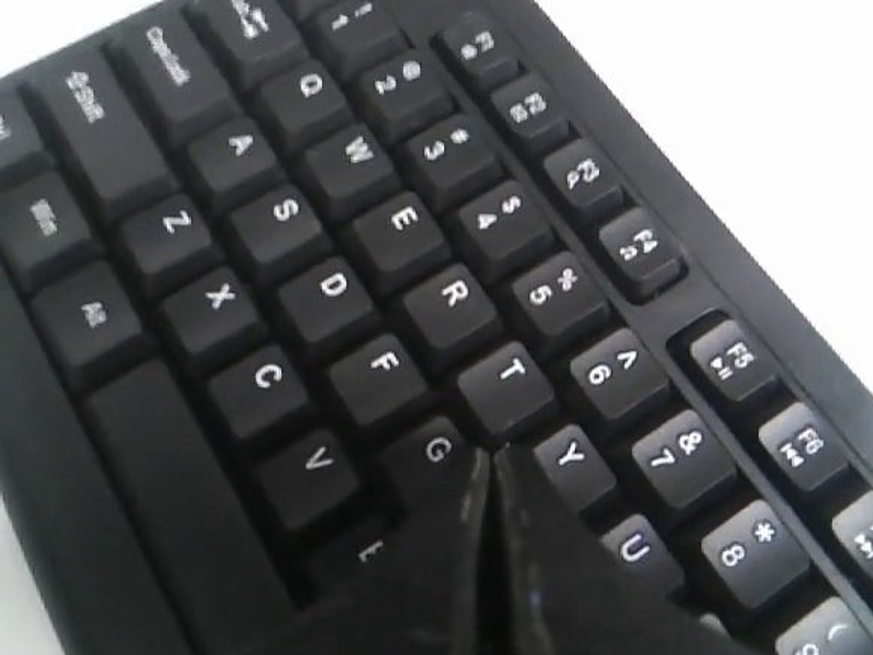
Seen from the wrist camera, the keyboard at pixel x=325, y=244 is offset from the fingertips by 3 centimeters to the left.
The gripper-frame vertical offset from the gripper line to the keyboard at pixel x=325, y=244 comes out to 4 centimeters up.
The approach depth from the fingertips to the keyboard at pixel x=325, y=244 is about 4 centimeters.
